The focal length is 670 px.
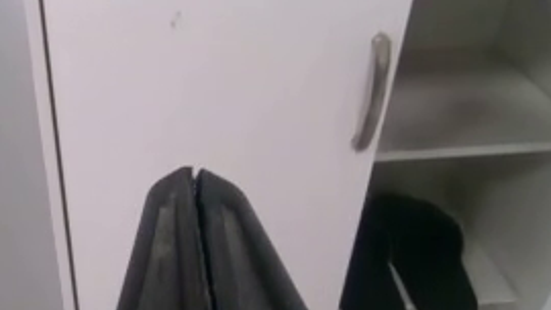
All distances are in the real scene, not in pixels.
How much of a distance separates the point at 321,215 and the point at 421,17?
314mm

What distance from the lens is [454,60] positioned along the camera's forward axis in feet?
2.506

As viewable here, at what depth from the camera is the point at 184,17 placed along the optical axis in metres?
0.429

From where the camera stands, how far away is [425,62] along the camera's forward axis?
29.72 inches

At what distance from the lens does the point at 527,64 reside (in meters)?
0.746

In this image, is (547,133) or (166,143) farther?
(547,133)

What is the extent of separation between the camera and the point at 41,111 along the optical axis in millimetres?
436

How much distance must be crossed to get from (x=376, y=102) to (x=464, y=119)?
20.3 cm

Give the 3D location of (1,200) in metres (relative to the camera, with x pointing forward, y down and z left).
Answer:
(0.777, 0.055, 0.340)

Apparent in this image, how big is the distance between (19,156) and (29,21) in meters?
0.389

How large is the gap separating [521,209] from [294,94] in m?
0.380

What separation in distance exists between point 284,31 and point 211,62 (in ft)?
0.168

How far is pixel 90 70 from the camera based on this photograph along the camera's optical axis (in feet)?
1.414

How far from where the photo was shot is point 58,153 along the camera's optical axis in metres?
0.459

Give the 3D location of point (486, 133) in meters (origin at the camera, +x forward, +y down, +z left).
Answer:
(0.652, -0.017, -0.185)

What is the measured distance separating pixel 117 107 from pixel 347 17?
0.163 metres

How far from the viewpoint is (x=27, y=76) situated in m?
0.700

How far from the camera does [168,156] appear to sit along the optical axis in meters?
0.483

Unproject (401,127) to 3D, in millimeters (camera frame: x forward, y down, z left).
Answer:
(642, -23, -110)
